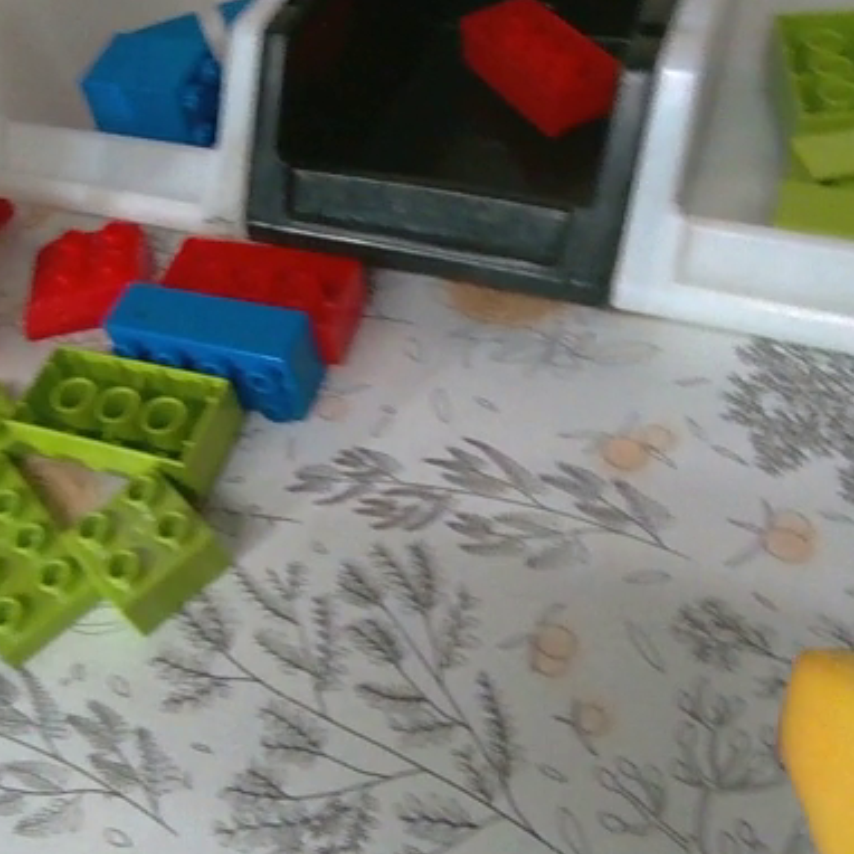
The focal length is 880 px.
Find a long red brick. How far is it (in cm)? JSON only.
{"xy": [278, 280], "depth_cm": 28.4}
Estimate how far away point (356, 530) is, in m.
0.249
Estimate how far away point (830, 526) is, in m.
0.227
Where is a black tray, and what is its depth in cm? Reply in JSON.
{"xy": [414, 213], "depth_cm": 27.0}
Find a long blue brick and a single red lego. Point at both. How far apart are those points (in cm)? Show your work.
Long blue brick: at (211, 345), depth ≈ 25.9 cm
Single red lego: at (537, 59), depth ≈ 33.2 cm
Gap in the image plane ≈ 15.8 cm
Depth gap = 33.2 − 25.9 = 7.3 cm
Straight-line distance = √(gap in the image plane² + depth gap²) = √(15.8² + 7.3²) = 17.4 cm
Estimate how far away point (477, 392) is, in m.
0.272
